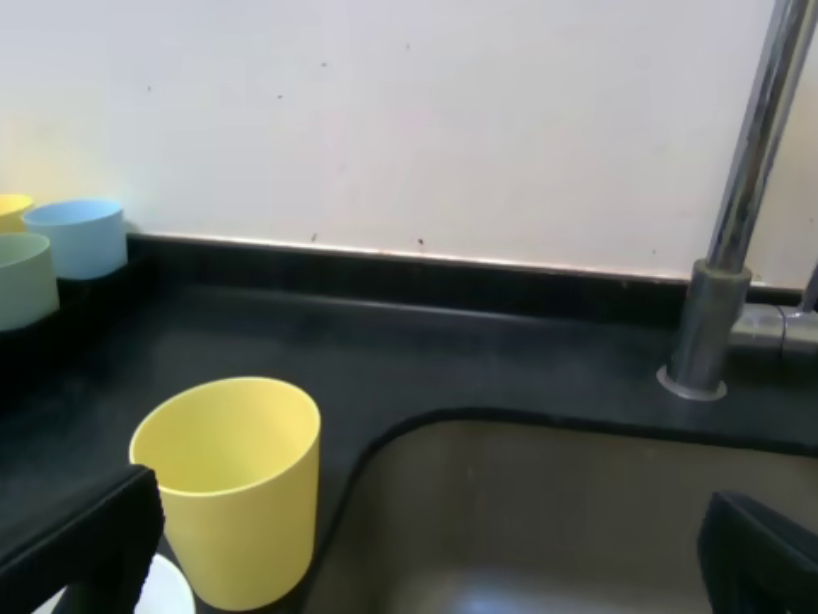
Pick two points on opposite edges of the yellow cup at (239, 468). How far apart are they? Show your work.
Real size ~ 10.0 cm
Endpoints: (200, 386), (295, 584)
Size in the image = sqrt((295 - 200)**2 + (584 - 386)**2) = 220 px
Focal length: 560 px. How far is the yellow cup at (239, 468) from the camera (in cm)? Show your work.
Depth = focal length * real size / size in the image = 560 * 10.0 / 220 = 25.5 cm
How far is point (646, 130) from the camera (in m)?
0.432
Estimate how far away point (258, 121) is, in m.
0.475
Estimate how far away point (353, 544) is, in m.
0.300
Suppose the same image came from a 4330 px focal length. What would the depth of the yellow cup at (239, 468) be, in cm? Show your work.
Depth = focal length * real size / size in the image = 4330 * 10.0 / 220 = 196.8 cm
